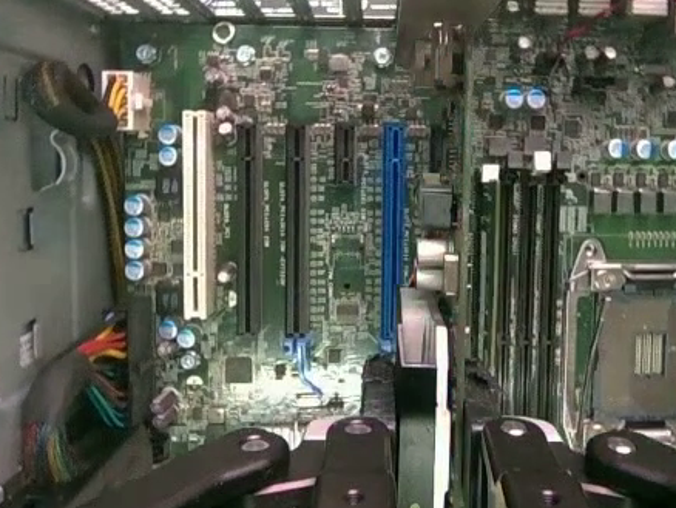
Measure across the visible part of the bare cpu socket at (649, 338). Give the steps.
True size ≈ 7.5 cm
Endpoints: (649, 258), (649, 423)
Apparent size = 423 − 258 = 165 px
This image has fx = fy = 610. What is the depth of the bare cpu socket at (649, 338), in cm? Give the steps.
Depth = focal length × true size ÷ apparent size = 610 × 7.5 ÷ 165 = 27.7 cm
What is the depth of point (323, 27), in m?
0.259
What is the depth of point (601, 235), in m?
0.268
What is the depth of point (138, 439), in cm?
23.3
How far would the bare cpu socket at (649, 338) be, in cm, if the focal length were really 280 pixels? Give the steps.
Depth = focal length × true size ÷ apparent size = 280 × 7.5 ÷ 165 = 12.7 cm
